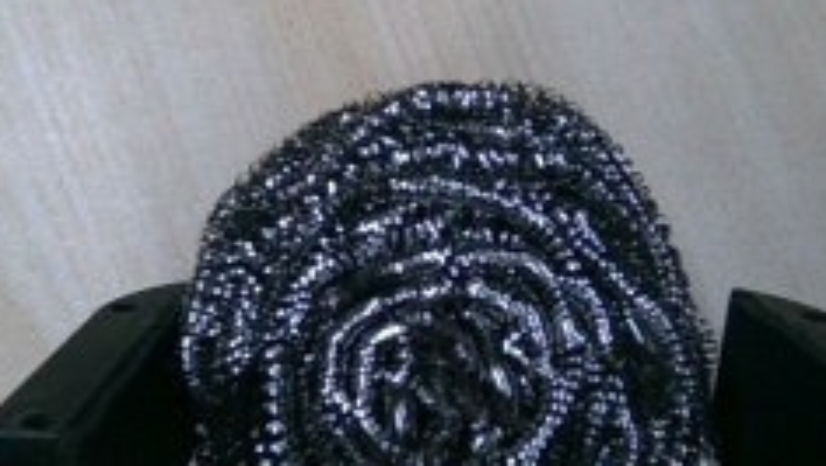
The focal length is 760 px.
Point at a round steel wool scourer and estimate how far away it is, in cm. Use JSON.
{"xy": [446, 355], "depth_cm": 7.4}
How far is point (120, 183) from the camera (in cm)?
11.6
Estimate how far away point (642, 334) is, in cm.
7.5
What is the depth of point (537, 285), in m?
0.074
